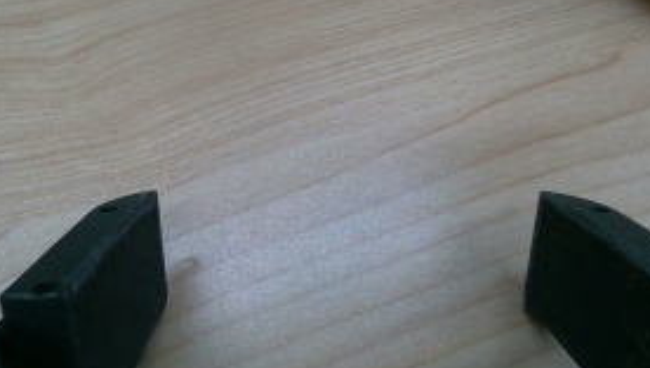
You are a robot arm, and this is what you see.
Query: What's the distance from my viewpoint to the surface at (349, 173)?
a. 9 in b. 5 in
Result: b. 5 in
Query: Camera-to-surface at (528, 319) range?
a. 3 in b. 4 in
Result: b. 4 in
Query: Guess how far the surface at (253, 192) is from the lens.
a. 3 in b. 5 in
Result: b. 5 in
